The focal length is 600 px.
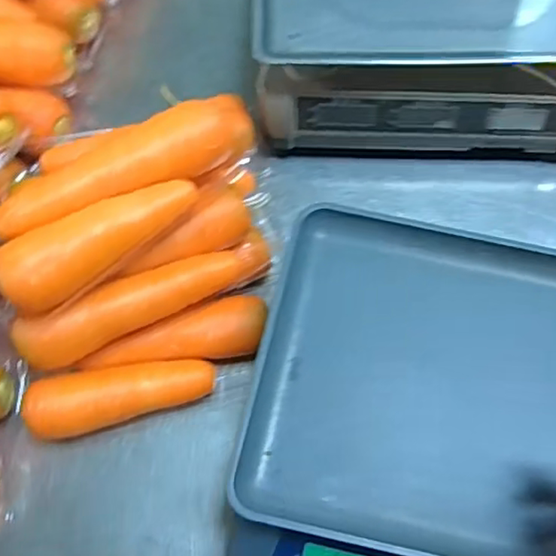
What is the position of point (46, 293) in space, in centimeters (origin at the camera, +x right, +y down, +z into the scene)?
(-17.0, 1.5, 46.1)

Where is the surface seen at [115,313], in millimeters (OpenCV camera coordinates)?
(-131, 32, 502)

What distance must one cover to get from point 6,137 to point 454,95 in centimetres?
41.3

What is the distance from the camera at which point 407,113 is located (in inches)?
23.40

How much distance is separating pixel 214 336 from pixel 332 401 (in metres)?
0.139

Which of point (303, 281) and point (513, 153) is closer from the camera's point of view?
point (303, 281)

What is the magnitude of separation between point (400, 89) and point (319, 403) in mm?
320

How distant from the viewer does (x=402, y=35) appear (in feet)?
1.867

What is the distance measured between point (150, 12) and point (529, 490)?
2.217 ft

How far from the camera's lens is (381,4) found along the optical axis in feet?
1.919

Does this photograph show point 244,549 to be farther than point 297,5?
No

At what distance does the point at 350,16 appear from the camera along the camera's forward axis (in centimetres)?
57.8

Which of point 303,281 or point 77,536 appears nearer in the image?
point 303,281

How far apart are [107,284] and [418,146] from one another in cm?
33.6

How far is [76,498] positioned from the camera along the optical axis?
0.521 metres

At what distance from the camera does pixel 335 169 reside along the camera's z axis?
0.641 meters

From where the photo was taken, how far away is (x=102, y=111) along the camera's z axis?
77.5 centimetres

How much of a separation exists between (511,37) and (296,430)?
403 millimetres

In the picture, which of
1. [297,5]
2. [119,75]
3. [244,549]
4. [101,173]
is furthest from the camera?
[119,75]

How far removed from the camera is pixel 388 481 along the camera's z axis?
412 mm

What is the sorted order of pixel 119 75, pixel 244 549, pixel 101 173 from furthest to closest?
pixel 119 75 → pixel 101 173 → pixel 244 549

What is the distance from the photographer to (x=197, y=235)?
511 mm

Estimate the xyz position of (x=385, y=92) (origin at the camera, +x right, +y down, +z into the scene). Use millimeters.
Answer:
(104, -172, 584)
